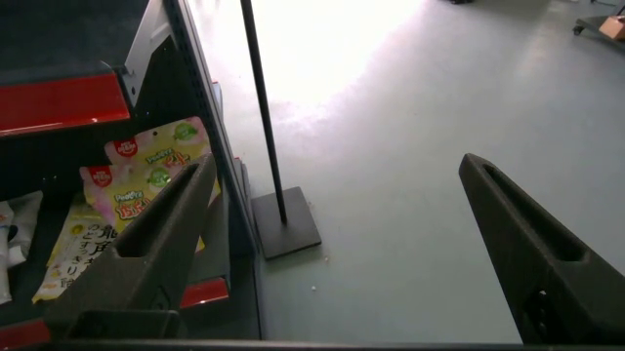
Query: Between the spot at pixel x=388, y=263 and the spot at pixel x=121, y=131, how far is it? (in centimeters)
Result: 97.1 centimeters
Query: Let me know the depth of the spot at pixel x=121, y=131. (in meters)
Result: 0.662 meters
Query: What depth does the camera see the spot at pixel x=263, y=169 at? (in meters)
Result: 1.466 meters
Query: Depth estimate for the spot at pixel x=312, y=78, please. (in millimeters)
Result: 1935 millimeters
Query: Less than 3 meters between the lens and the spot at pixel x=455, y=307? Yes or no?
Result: yes
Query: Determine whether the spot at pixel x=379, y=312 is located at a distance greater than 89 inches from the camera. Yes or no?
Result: no
